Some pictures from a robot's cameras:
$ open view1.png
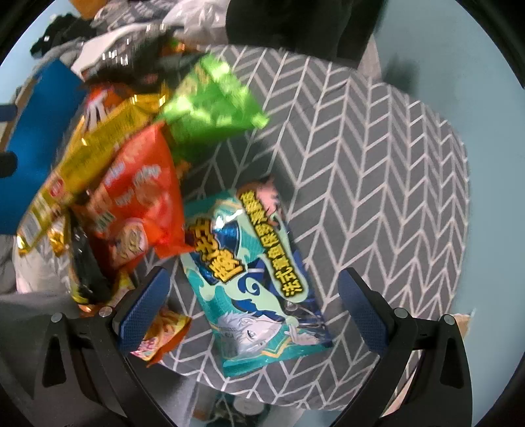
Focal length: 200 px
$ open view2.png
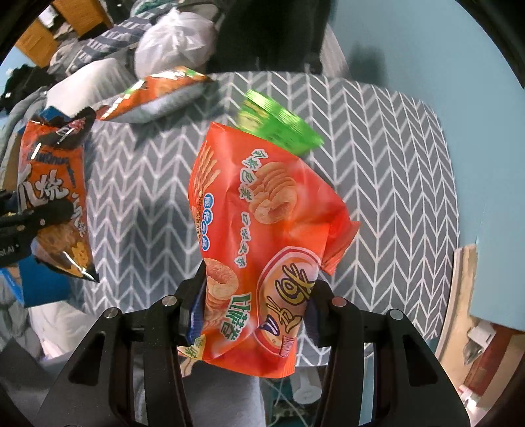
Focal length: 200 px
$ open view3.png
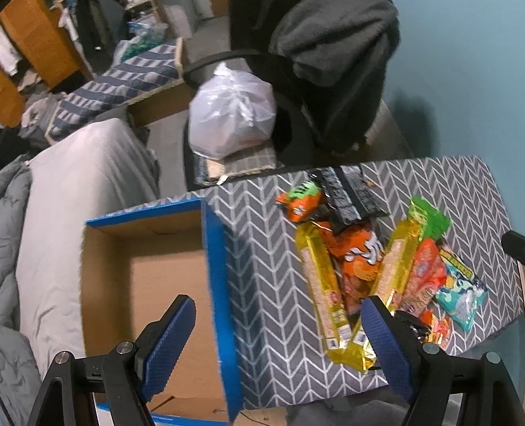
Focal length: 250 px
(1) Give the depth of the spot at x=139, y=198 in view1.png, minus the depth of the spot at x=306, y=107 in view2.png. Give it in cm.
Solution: -10.3
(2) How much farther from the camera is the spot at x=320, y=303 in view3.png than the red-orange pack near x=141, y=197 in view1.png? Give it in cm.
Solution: 17.3
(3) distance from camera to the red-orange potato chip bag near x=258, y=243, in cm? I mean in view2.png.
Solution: 8.5
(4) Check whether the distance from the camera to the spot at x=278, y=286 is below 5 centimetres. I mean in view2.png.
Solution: No
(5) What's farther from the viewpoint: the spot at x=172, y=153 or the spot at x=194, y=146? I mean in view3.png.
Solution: spot at x=172, y=153
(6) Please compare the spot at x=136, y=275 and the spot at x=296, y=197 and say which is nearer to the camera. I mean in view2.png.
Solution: spot at x=296, y=197
